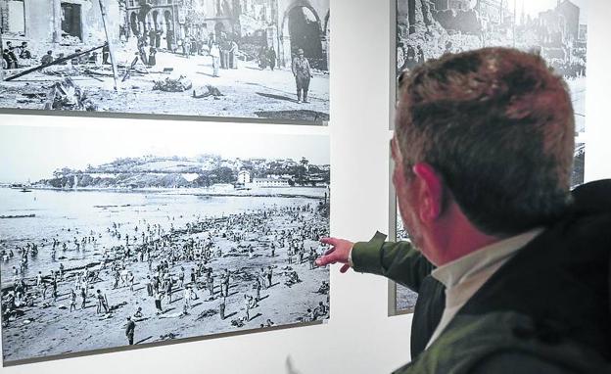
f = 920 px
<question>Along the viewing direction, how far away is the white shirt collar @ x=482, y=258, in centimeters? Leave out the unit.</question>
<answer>110.6</answer>
